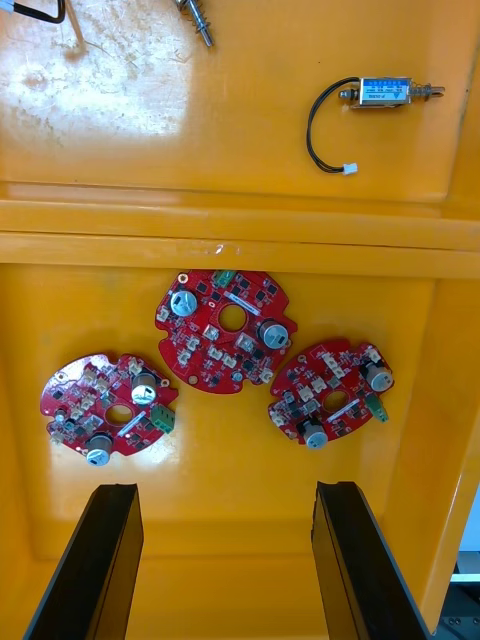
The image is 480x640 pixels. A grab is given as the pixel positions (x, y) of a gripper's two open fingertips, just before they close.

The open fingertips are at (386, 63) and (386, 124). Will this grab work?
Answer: Yes

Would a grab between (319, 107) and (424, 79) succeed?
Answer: Yes

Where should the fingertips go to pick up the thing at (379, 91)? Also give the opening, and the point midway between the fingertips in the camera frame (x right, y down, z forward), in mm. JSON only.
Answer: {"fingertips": [[369, 128], [374, 61]], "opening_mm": 35, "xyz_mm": [83, -126, 229]}

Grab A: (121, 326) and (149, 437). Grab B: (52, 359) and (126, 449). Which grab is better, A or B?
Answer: B

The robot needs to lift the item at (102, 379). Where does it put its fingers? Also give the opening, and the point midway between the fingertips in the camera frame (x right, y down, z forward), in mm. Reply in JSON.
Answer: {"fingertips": [[88, 341], [177, 426]], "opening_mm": 90, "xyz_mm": [-67, 54, 278]}

